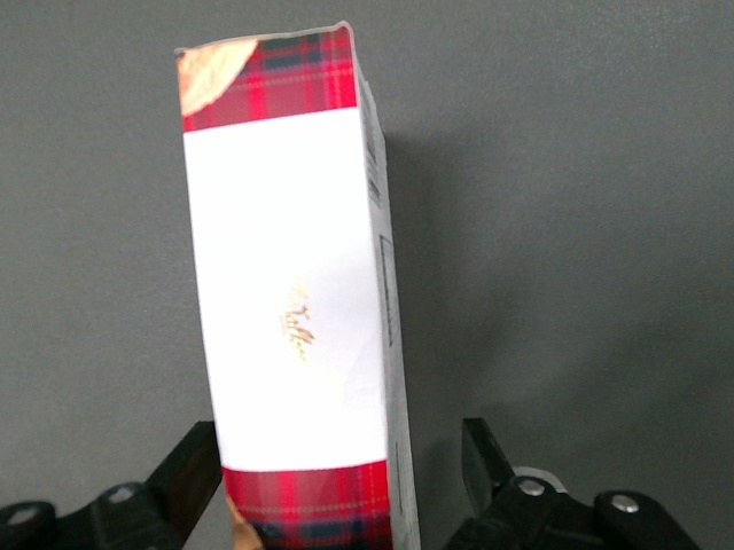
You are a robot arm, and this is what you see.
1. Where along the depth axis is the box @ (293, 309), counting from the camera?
3.5 inches
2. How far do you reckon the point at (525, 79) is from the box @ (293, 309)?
5.1 inches
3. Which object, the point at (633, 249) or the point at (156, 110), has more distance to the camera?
the point at (156, 110)
